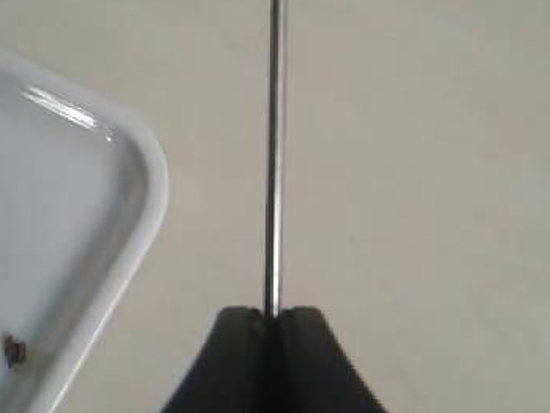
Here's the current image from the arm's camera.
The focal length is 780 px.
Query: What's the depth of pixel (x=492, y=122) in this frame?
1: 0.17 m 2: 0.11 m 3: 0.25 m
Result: 3
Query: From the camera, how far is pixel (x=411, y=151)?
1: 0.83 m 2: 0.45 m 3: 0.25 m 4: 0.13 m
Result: 3
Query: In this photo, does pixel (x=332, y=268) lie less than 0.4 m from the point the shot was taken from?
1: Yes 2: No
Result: 1
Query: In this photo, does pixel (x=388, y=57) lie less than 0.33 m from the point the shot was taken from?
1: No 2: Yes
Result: 2
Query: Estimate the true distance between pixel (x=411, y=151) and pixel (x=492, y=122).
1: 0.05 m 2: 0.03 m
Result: 2
